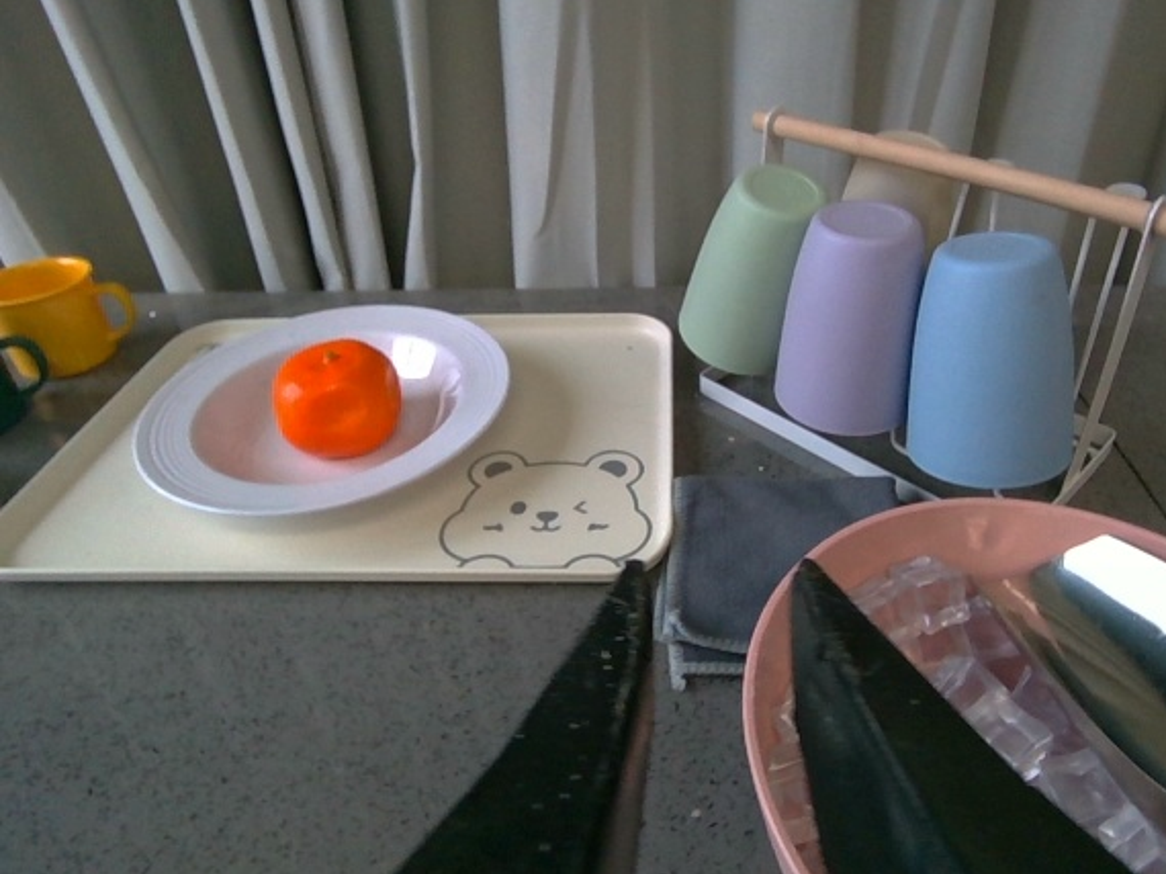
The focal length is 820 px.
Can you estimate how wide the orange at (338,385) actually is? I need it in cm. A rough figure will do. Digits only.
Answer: 7
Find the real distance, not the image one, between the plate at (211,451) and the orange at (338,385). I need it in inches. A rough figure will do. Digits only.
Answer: 3
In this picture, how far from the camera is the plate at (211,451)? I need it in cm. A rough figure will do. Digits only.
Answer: 48
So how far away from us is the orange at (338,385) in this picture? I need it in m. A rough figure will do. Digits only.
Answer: 0.47
